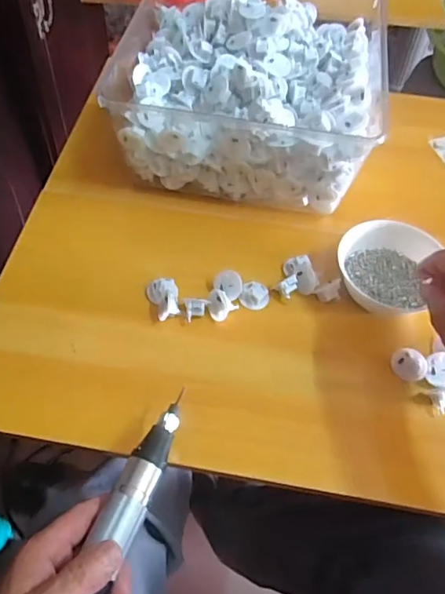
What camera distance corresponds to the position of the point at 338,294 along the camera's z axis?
1.860 ft

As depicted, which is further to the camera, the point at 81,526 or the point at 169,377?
the point at 169,377

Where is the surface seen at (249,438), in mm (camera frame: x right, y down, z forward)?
(24, 129, 487)

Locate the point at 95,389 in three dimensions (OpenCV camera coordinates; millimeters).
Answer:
(-123, 89, 503)

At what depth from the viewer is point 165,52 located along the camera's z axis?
616 mm

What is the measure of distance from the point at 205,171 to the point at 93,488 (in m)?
0.356

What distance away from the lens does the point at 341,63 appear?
626mm

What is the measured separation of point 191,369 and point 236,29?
1.350ft

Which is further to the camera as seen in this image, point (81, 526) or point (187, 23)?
point (187, 23)

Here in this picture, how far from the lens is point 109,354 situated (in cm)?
52.6

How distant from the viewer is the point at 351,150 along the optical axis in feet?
1.782

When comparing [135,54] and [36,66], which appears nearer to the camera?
[135,54]

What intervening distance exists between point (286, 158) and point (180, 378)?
0.843 feet

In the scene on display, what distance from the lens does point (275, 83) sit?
58.8 cm

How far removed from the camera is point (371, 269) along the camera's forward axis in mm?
587

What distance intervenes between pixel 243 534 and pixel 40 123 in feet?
2.279

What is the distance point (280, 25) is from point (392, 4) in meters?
0.363

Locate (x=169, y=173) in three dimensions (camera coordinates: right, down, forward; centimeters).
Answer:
(-6.3, -14.7, 61.3)

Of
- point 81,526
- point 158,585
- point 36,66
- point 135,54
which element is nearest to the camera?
point 81,526

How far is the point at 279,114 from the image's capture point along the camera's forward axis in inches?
20.86

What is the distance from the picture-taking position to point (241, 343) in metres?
0.543

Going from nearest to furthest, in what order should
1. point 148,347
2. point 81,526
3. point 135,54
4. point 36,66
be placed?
1. point 81,526
2. point 148,347
3. point 135,54
4. point 36,66

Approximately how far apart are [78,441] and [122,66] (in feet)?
1.361
